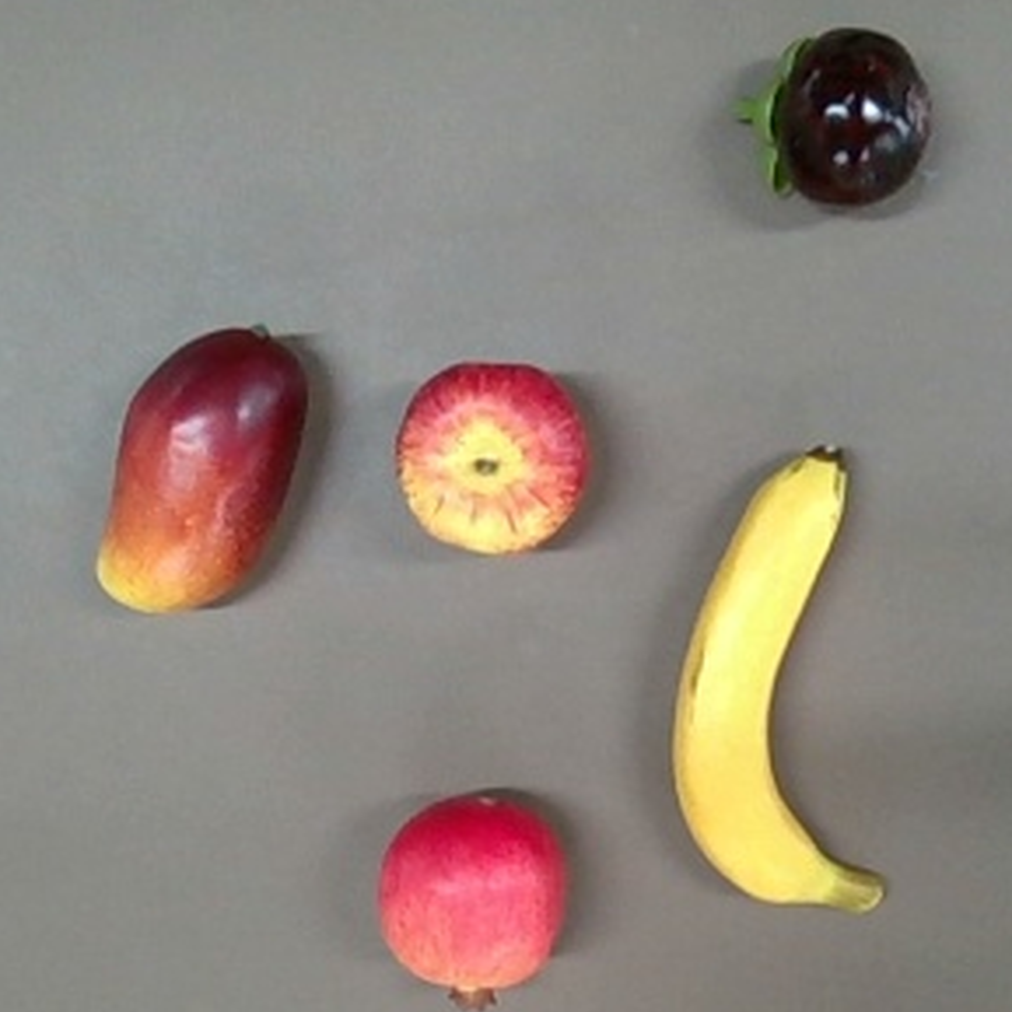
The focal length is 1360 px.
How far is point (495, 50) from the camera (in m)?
0.532
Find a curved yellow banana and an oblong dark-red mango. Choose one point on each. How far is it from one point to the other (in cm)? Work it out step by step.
Curved yellow banana: at (740, 821), depth ≈ 54.7 cm
Oblong dark-red mango: at (211, 428), depth ≈ 51.3 cm
Gap in the image plane ≈ 25.4 cm
Depth gap = 54.7 − 51.3 = 3.4 cm
Total distance = √(gap in the image plane² + depth gap²) = √(25.4² + 3.4²) = 25.6 cm
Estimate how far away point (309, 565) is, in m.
0.577
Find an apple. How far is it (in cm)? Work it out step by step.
Location: (491, 446)
Edge pixels: (397, 456), (590, 456)
Size in the image = 590 − 397 = 193 px
Physical size ≈ 7.1 cm
Distance from the camera = focal length × physical size ÷ size in the image = 1360 × 7.1 ÷ 193 = 50.0 cm
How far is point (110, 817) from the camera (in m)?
0.605
